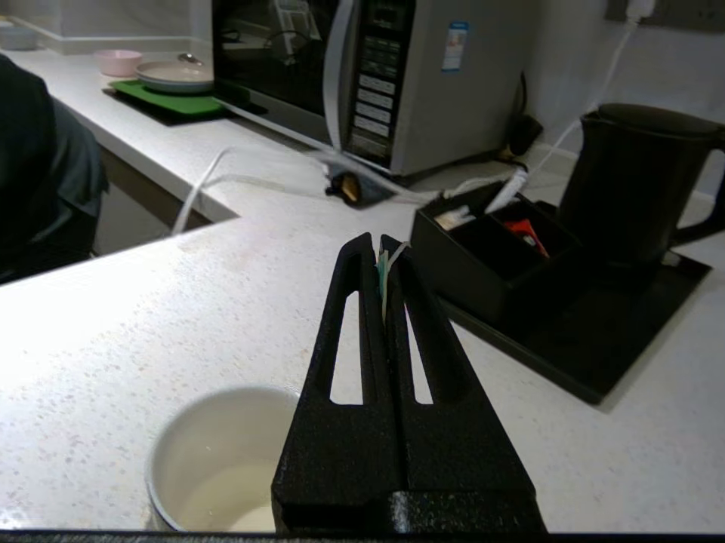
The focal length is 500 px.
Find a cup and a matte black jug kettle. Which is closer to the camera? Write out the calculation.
Cup: pixel (217, 451), depth ~ 25.2 cm
Matte black jug kettle: pixel (646, 145), depth ~ 48.7 cm
Compare the depths: 25.2 < 48.7
Answer: cup
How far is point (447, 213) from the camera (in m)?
0.505
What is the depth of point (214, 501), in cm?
25.7
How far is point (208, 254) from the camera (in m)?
0.539
